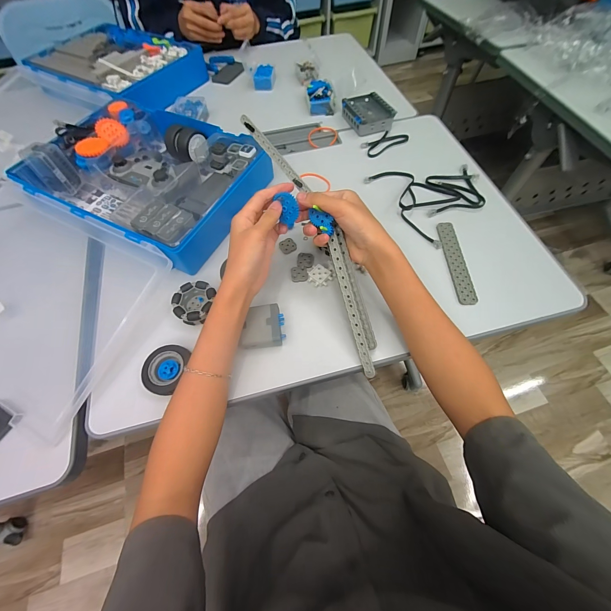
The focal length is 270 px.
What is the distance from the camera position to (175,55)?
641 millimetres

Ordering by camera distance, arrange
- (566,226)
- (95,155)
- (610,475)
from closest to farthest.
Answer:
(95,155) → (610,475) → (566,226)

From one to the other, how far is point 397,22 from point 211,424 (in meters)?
2.561

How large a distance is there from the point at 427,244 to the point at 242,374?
350 mm

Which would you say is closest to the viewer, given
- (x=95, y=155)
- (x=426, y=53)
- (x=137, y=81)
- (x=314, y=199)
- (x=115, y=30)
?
(x=314, y=199)

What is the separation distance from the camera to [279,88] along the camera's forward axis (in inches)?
26.57

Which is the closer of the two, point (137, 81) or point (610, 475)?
point (137, 81)

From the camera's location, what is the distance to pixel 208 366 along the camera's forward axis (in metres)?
0.300

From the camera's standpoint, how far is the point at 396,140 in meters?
0.559

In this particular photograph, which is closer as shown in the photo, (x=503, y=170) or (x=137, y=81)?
(x=137, y=81)

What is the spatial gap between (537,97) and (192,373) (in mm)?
945

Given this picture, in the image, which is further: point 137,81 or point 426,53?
point 426,53

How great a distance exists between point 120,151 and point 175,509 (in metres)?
0.593

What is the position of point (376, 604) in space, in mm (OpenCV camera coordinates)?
(58, 245, 224)

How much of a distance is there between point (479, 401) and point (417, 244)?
0.836ft

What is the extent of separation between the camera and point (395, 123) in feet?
1.905

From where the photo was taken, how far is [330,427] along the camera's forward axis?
450 millimetres

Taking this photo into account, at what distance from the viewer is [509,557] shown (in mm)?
215

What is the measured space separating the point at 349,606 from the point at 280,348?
249 mm

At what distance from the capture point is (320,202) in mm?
329

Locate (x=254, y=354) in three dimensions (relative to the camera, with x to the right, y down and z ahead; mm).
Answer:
(-68, 66, 366)

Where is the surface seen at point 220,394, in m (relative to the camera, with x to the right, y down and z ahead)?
(-0.095, 0.100, 0.307)

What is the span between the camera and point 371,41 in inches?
71.43
